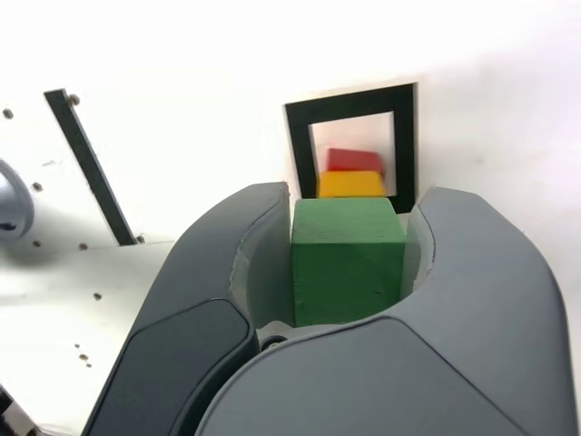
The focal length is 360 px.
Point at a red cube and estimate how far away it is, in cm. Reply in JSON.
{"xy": [341, 159], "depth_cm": 27.6}
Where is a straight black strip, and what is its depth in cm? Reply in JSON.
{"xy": [57, 99], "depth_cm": 28.4}
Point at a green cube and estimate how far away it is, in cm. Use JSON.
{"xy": [336, 250], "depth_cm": 11.8}
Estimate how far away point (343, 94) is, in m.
0.261
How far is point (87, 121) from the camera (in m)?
0.291
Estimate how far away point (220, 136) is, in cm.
28.7
